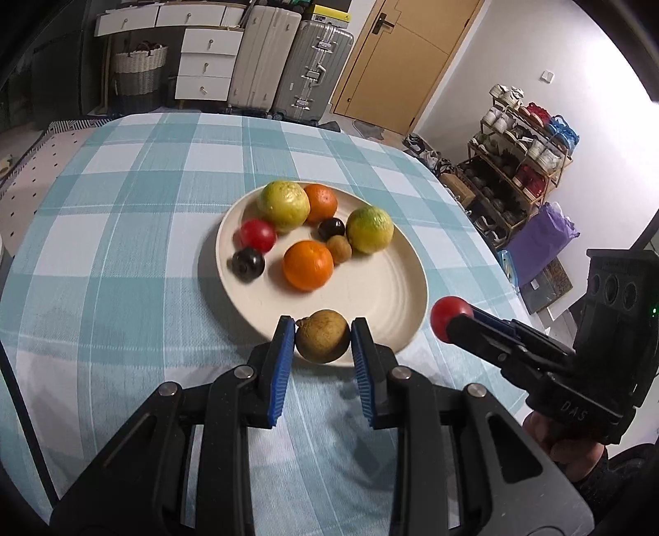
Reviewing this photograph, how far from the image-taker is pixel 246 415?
2.58 inches

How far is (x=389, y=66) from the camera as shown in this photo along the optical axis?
1712mm

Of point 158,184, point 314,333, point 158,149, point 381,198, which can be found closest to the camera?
point 314,333

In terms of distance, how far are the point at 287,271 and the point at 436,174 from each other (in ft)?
6.42

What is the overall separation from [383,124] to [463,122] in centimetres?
80.3

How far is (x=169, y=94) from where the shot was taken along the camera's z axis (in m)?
1.14

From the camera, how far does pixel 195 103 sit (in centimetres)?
125.1

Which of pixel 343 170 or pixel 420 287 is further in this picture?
pixel 343 170

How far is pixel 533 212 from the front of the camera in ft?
3.92

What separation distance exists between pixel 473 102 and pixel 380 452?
251.6 cm

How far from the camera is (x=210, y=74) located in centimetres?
110.8

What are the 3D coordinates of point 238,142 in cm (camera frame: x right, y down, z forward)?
(-12.7, -17.3, 33.6)

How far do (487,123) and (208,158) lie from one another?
1792 mm

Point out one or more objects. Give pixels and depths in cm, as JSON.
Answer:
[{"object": "brown round fruit", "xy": [322, 336], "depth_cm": 11.6}, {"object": "cream plate", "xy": [370, 288], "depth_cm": 24.0}, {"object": "shoe rack", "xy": [523, 167], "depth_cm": 114.9}, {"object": "red tomato", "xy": [257, 235], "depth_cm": 20.1}, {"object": "small brown fruit", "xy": [339, 248], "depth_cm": 22.7}]

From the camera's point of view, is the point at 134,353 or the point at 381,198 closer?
the point at 134,353

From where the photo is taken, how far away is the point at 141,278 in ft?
0.54

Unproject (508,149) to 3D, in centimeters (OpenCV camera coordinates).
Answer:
(131.3, -77.0, 131.1)

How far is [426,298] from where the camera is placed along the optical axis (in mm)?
222
